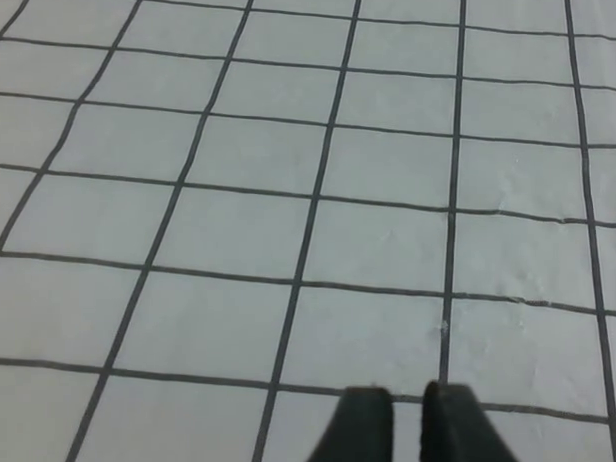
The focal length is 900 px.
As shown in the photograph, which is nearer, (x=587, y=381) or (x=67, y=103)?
(x=587, y=381)

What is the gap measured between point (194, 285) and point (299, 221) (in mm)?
42

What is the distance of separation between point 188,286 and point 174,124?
8.1 cm

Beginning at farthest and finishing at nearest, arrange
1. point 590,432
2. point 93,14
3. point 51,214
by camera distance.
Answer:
point 93,14
point 51,214
point 590,432

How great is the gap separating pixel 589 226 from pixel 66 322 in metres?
0.171

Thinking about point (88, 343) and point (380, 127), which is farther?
point (380, 127)

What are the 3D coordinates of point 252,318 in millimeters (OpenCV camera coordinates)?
(-17, 26, 274)

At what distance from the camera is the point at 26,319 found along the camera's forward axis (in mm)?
276

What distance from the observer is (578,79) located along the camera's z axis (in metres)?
0.358

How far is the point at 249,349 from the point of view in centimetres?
26.6

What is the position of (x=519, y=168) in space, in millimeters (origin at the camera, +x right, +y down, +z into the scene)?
(76, -23, 320)

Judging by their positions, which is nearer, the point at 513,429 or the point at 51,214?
the point at 513,429

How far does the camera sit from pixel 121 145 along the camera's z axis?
1.089ft

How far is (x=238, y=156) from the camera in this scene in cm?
32.6

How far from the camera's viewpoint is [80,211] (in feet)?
1.011

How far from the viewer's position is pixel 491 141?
331mm

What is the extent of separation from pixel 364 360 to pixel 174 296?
6.3 centimetres

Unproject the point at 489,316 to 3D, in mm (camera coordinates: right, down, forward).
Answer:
(55, 26, 273)

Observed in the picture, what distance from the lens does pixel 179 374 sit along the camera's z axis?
26.1 cm

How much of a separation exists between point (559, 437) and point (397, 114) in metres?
0.145

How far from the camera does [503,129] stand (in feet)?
1.101

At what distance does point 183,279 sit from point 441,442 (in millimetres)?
196

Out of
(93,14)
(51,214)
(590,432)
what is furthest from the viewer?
(93,14)
